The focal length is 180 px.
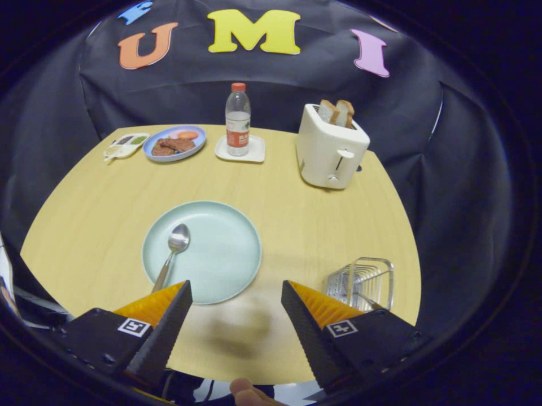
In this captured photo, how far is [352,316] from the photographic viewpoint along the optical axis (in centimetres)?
7.9

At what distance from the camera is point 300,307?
99 millimetres

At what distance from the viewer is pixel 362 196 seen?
1.447 feet

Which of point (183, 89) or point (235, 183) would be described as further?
point (183, 89)

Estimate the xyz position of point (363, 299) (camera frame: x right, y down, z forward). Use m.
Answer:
(0.172, 0.188, 0.242)

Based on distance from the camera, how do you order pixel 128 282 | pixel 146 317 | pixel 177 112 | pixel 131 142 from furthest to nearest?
1. pixel 177 112
2. pixel 131 142
3. pixel 128 282
4. pixel 146 317

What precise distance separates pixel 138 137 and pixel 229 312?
68.9 centimetres

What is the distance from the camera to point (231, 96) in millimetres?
340

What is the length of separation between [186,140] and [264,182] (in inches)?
11.52

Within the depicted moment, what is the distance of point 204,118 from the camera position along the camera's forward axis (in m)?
0.659

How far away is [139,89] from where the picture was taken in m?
0.482

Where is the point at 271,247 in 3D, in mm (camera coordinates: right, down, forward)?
(2, 90, 312)

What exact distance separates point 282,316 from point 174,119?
88.3 centimetres

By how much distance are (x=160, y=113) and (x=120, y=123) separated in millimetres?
272

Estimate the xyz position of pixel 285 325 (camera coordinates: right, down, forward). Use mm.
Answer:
(33, 211, 216)

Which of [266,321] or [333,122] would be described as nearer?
[266,321]

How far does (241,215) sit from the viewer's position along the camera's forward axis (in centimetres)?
31.8

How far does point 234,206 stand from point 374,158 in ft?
1.886

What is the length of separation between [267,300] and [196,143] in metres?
0.506

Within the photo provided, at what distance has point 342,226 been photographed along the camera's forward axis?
365 millimetres

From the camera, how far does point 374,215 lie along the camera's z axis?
1.318 feet

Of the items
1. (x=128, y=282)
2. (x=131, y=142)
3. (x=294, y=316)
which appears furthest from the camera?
(x=131, y=142)
